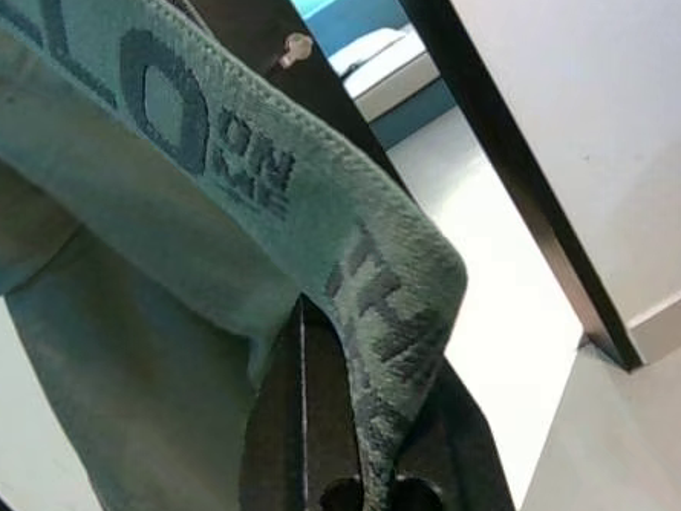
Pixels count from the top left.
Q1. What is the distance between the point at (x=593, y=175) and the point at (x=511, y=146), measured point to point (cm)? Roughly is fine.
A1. 14 cm or so.

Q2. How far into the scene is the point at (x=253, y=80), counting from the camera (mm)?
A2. It's roughly 65 mm from the lens.

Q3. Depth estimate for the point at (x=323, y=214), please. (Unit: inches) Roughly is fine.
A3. It's about 3 in away.

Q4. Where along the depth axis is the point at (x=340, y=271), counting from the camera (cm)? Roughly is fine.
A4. Roughly 7 cm from the viewpoint.

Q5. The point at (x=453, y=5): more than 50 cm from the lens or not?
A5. yes

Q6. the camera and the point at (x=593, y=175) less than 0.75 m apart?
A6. no

